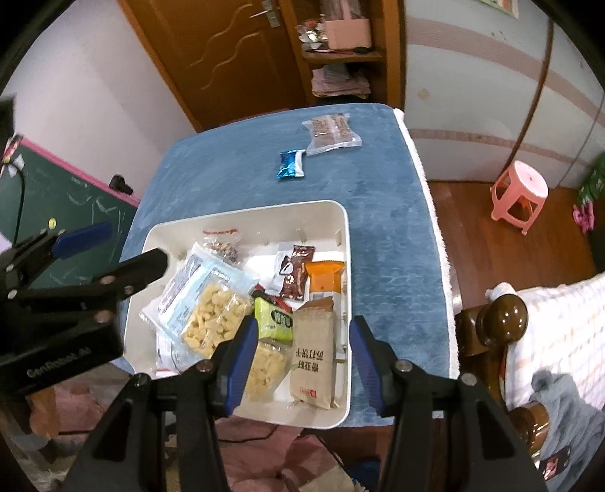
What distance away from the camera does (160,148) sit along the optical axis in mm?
1100

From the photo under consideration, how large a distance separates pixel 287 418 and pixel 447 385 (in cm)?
18.1

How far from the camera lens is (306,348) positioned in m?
0.253

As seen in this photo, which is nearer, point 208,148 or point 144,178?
point 208,148

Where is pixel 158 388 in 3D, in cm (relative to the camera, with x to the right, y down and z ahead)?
(-5.5, 4.9, 6.6)

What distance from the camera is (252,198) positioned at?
407 mm

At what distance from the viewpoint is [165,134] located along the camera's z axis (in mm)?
1118

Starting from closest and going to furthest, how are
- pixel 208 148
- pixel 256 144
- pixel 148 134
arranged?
pixel 256 144, pixel 208 148, pixel 148 134

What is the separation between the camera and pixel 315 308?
0.260 meters

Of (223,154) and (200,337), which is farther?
(223,154)

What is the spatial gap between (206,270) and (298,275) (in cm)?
12.6

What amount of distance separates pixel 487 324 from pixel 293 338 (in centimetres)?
41.7

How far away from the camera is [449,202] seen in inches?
41.46

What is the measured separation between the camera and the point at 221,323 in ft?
0.791

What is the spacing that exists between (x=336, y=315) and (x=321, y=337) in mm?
35

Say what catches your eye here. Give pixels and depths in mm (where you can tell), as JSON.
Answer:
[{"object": "blue table", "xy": [227, 167], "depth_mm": 464}, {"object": "chalkboard", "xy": [61, 197]}, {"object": "white bin", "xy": [342, 212], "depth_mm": 256}, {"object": "pink stool", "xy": [520, 191]}, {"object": "wooden post", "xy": [505, 318]}, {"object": "small blue packet", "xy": [290, 163], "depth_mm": 402}]

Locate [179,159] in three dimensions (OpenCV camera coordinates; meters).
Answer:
(-0.348, -0.282, 0.537)

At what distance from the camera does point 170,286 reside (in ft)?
0.924
